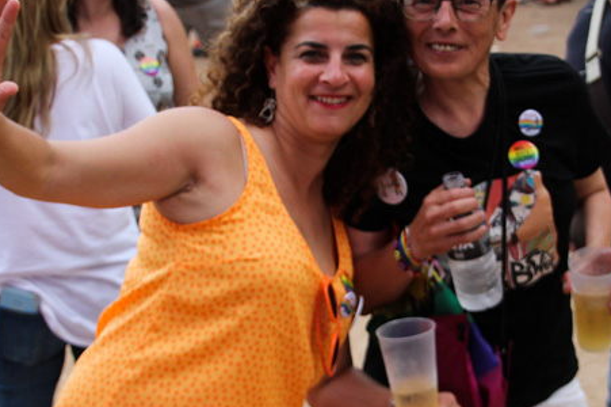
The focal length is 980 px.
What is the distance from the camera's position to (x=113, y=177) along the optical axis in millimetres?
1759

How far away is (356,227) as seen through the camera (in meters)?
2.21

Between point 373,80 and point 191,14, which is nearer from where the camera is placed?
point 373,80

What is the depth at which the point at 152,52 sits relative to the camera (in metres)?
3.38

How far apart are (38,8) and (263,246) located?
1.23 meters

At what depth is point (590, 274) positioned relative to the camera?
234 centimetres

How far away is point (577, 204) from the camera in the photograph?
252cm

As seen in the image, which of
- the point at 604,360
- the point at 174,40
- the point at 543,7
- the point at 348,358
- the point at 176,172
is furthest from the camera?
the point at 543,7

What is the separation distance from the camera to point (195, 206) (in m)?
1.84

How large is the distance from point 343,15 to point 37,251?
1.13 m

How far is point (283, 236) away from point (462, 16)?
2.23ft

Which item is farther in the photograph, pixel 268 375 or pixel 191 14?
pixel 191 14

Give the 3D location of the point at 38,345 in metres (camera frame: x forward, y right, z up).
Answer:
(2.69, -0.73, -0.39)

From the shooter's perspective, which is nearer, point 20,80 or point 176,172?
point 176,172

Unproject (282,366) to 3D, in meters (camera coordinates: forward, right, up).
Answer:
(1.90, -0.04, -0.31)

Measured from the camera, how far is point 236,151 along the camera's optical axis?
1.91m

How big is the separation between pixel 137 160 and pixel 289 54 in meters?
0.46

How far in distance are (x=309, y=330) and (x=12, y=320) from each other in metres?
1.09

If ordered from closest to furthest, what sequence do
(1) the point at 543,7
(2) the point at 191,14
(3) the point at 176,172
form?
(3) the point at 176,172 < (2) the point at 191,14 < (1) the point at 543,7

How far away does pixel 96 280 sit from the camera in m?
2.70

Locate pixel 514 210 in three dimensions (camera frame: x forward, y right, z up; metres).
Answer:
(2.23, 0.47, -0.02)

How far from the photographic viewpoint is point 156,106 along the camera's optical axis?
341 centimetres

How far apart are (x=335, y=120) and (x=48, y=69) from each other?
1.01m
